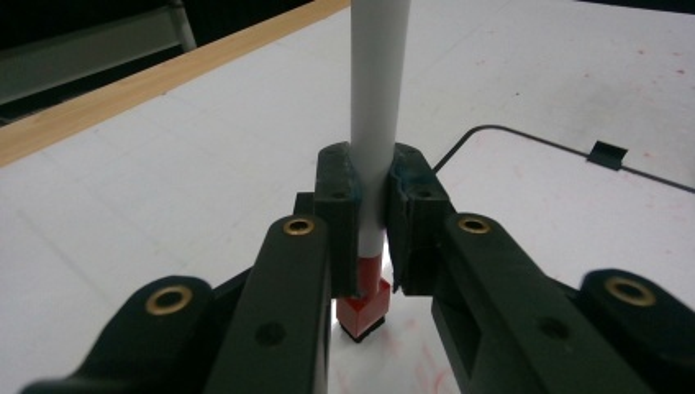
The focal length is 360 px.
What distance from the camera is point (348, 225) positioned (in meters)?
0.083

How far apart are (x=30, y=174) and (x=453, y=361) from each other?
0.834ft

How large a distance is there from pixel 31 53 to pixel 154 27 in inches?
16.62

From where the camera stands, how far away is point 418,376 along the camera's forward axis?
4.77 inches

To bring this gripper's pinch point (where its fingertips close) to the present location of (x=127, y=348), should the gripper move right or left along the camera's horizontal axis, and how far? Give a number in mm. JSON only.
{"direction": "left", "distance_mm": 36}

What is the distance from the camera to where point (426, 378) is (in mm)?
121

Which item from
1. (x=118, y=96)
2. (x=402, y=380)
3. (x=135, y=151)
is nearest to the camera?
(x=402, y=380)

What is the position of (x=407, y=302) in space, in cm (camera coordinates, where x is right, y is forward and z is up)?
(2.4, 14.1, -4.2)

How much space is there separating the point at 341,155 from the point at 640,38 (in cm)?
38.6

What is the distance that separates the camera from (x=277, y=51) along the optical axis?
12.99 inches

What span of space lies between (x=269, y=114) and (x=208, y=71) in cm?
12.7

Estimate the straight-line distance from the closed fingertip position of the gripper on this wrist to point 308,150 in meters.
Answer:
0.119

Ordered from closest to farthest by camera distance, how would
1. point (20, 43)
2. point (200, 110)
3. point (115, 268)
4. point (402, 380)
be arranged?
point (402, 380)
point (115, 268)
point (200, 110)
point (20, 43)

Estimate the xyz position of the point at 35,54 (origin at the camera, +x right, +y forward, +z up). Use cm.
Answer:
(-107.7, 121.8, 49.0)

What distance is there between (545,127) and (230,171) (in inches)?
7.95

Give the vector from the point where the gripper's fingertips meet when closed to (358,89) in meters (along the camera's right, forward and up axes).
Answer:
(-0.002, -0.024, 0.021)

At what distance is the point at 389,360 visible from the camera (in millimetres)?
126

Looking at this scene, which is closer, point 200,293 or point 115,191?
point 200,293

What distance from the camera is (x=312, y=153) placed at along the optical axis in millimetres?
219

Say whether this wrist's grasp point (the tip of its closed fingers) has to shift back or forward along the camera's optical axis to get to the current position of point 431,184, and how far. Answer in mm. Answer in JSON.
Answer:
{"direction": "back", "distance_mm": 19}

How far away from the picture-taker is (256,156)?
217 mm

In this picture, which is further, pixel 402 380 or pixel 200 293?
pixel 402 380

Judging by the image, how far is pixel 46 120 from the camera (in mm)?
287

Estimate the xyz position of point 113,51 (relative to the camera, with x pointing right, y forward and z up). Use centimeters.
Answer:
(-92.4, 139.4, 57.5)

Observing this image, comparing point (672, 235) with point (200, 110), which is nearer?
point (672, 235)

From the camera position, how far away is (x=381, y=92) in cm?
8.3

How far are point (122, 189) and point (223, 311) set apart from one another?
168 millimetres
